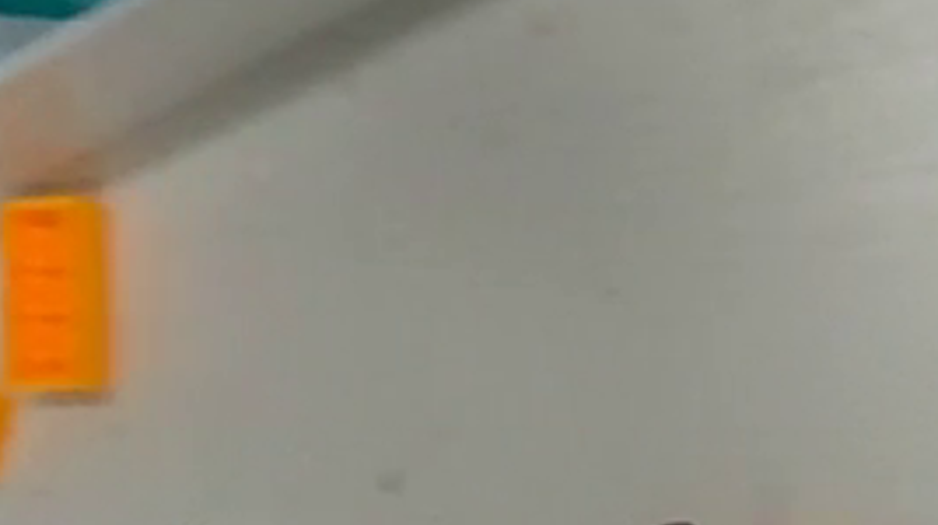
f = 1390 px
Looking at this photo's reflection in a mirror, which side of the picture is the small orange brick at (x=57, y=285) on, right or left? right
Would turning the camera left reduce the error in centring the small orange brick at (x=57, y=285)? yes
